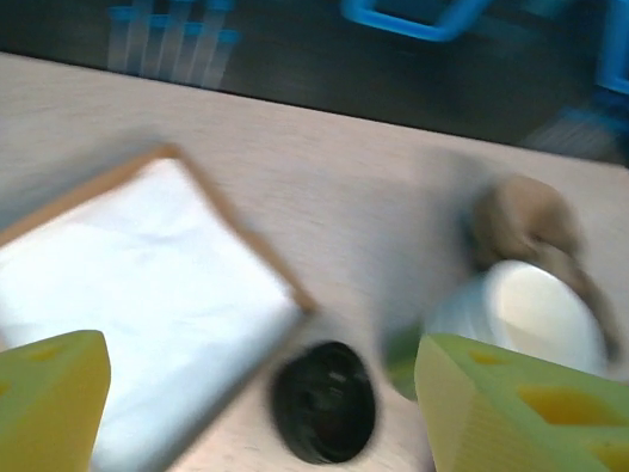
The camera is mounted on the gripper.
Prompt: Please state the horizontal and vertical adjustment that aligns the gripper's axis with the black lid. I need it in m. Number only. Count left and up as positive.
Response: [-0.050, -0.251]

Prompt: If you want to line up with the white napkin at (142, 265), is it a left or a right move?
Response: left

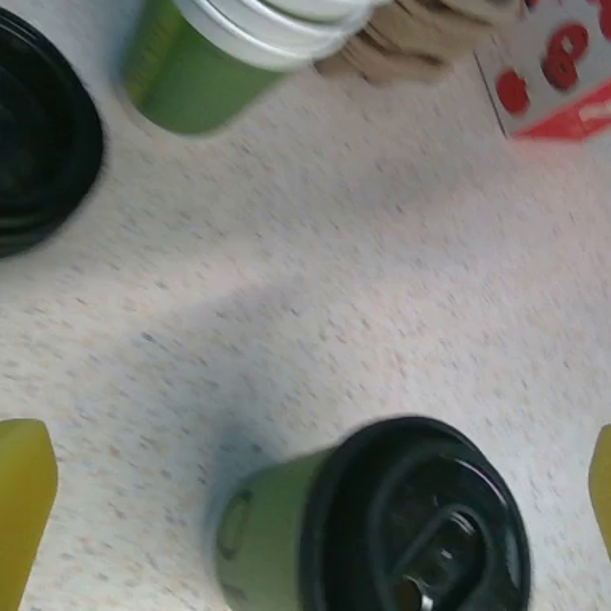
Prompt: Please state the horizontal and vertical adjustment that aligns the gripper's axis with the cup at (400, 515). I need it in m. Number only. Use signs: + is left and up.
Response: [-0.024, -0.092]

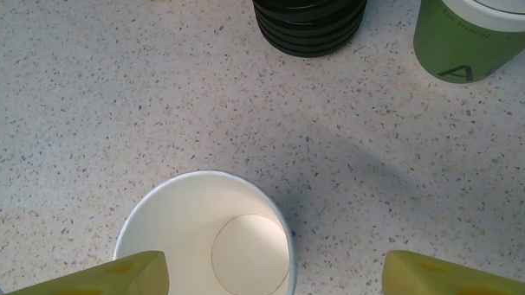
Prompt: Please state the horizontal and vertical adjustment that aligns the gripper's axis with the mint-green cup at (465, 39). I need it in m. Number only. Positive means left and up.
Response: [-0.110, 0.040]

